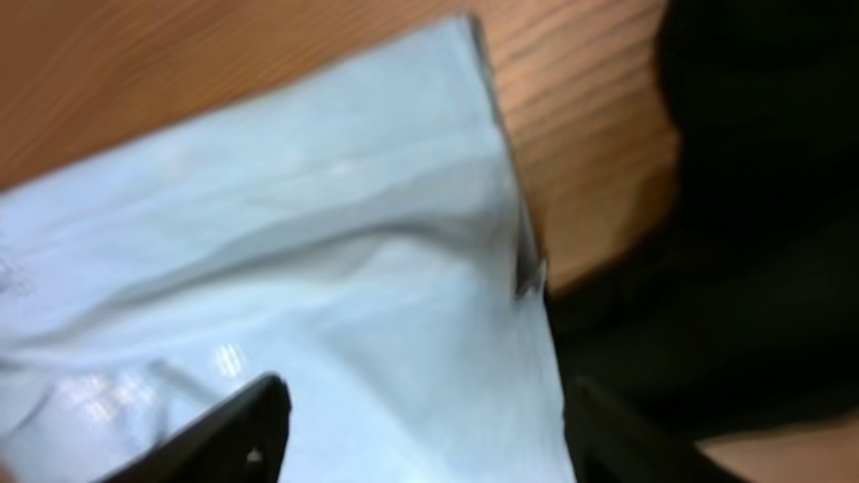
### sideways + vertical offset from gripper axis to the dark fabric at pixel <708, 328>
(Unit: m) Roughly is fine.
Move 0.14 m right and 0.06 m down.

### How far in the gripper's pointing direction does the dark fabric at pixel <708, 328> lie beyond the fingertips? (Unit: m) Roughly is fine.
0.10 m more.

